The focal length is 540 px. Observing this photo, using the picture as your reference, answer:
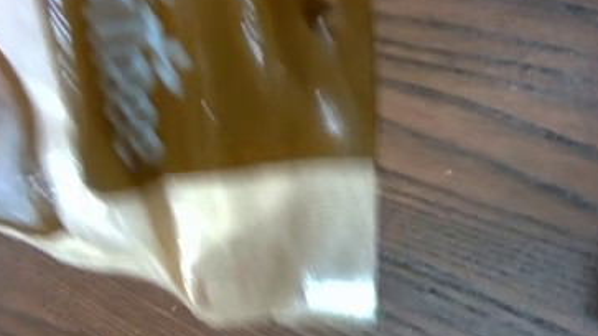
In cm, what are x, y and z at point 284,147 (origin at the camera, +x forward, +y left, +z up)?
(12.5, 0.3, 0.5)

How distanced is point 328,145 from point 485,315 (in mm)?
52

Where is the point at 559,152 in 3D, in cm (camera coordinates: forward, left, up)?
(10.1, -4.9, 0.3)

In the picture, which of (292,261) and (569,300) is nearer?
(569,300)

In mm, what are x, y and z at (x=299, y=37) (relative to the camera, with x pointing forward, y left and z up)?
(117, 0, 28)

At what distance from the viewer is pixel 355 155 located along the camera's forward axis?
0.405 feet

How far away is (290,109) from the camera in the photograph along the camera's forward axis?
122 mm

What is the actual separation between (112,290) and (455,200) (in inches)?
5.44

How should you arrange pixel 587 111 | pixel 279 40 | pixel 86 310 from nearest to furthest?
pixel 587 111, pixel 279 40, pixel 86 310

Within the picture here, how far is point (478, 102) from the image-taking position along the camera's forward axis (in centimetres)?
10.7

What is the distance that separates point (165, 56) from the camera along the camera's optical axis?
122 mm

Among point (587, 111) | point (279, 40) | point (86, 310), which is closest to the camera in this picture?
point (587, 111)

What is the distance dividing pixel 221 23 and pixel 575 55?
0.070 meters

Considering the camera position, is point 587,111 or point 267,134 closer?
point 587,111

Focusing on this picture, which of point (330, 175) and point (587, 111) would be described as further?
point (330, 175)

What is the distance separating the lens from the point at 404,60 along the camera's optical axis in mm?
113

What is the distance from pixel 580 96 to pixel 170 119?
0.086 m

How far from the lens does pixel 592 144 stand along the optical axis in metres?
0.098

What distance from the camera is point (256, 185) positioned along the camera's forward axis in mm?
128

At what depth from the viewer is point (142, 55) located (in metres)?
0.124

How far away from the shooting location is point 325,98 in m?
0.121

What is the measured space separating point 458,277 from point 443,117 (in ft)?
0.120

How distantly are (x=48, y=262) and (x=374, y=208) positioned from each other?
0.155 meters
